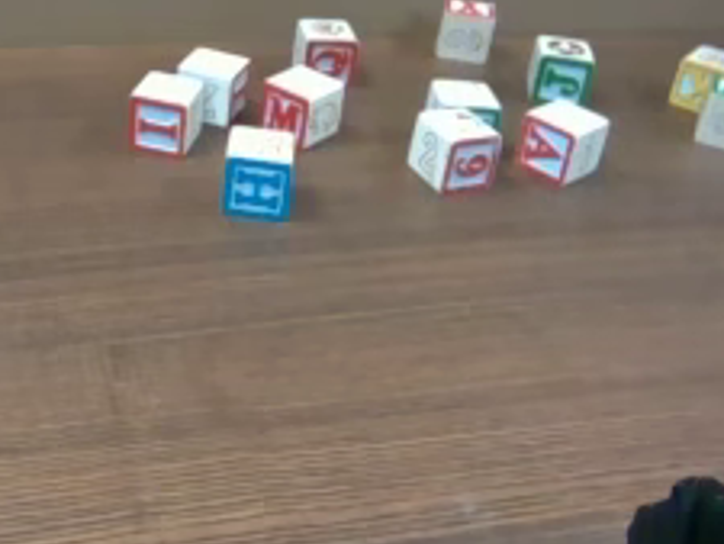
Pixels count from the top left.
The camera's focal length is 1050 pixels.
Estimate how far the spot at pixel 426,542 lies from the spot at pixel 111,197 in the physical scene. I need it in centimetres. 21.6 cm
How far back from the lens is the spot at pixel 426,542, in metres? 0.337 m
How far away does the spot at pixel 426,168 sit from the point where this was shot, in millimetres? 520 mm
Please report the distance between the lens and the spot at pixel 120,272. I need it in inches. 16.5 in
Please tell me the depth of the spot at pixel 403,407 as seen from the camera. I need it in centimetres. 38.5 cm
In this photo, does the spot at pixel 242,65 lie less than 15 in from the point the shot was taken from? No
